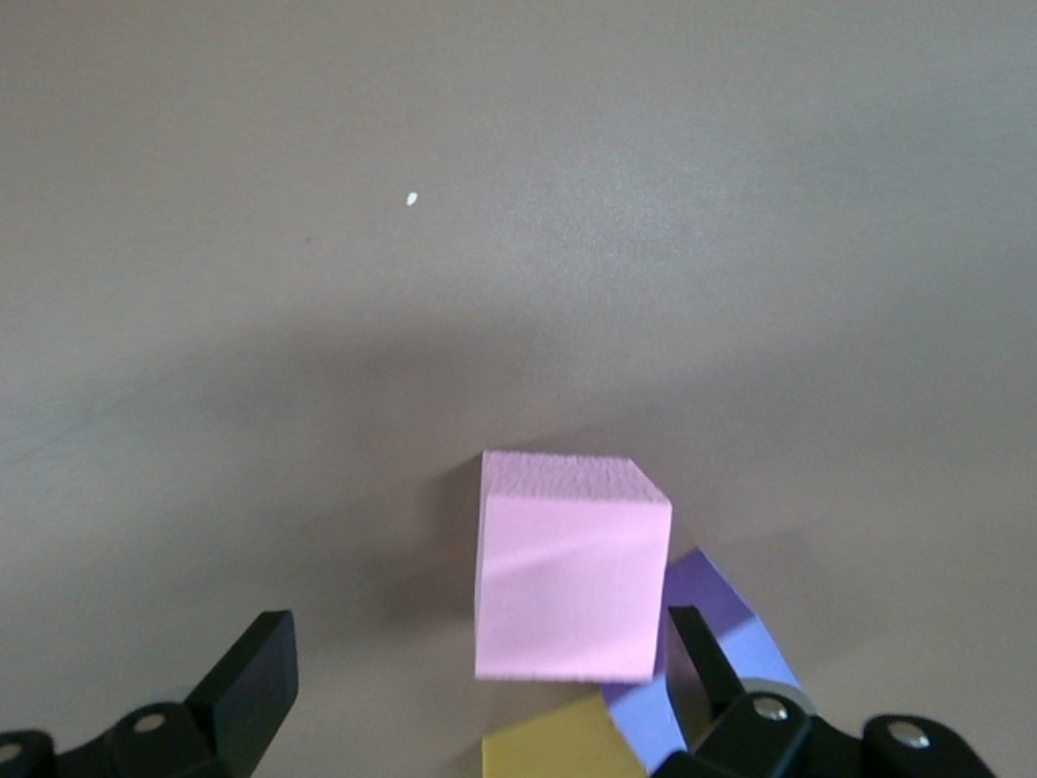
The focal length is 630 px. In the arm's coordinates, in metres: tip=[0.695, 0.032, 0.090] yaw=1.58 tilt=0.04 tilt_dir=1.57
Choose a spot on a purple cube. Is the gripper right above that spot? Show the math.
Purple cube: pixel (754, 647)
Where the gripper would land: (483, 565)
Offset right in the picture ≈ 0.092 m
Offset up in the picture ≈ -0.034 m
Picture right, in the arm's axes = (cos(yaw), sin(yaw)) = (cos(1.58), sin(1.58)) = (-0.009, 1.000)
Picture up, in the arm's axes = (-sin(yaw), cos(yaw)) = (-1.000, -0.009)
Move = offset right × picture right + offset up × picture up = 0.092 × (-0.009, 1.000) + (-0.034) × (-1.000, -0.009) = (0.033, 0.092) m
Goal = tip + move = (0.695, 0.032) + (0.033, 0.092) = (0.728, 0.124) m
Length of the move = √(0.033² + 0.092²) = 0.098 m
Lined up (within 0.02 m)? 0.098 ≥ 0.02, so no
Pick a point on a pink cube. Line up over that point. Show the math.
Pink cube: pixel (571, 564)
Where the gripper would land: (483, 565)
Offset right in the picture ≈ 0.029 m
Offset up in the picture ≈ -0.001 m
Picture right, in the arm's axes = (cos(yaw), sin(yaw)) = (cos(1.58), sin(1.58)) = (-0.009, 1.000)
Picture up, in the arm's axes = (-sin(yaw), cos(yaw)) = (-1.000, -0.009)
Move = offset right × picture right + offset up × picture up = 0.029 × (-0.009, 1.000) + (-0.001) × (-1.000, -0.009) = (0.001, 0.029) m
Goal = tip + move = (0.695, 0.032) + (0.001, 0.029) = (0.696, 0.061) m
Length of the move = √(0.001² + 0.029²) = 0.029 m
Lined up already (within 0.02 m)? 0.029 ≥ 0.02, so no
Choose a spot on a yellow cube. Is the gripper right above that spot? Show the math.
Yellow cube: pixel (551, 754)
Where the gripper would land: (483, 565)
Offset right in the picture ≈ 0.025 m
Offset up in the picture ≈ -0.094 m
Picture right, in the arm's axes = (cos(yaw), sin(yaw)) = (cos(1.58), sin(1.58)) = (-0.009, 1.000)
Picture up, in the arm's axes = (-sin(yaw), cos(yaw)) = (-1.000, -0.009)
Move = offset right × picture right + offset up × picture up = 0.025 × (-0.009, 1.000) + (-0.094) × (-1.000, -0.009) = (0.094, 0.026) m
Goal = tip + move = (0.695, 0.032) + (0.094, 0.026) = (0.789, 0.058) m
Length of the move = √(0.094² + 0.026²) = 0.098 m
Lined up (within 0.02 m)? 0.098 ≥ 0.02, so no
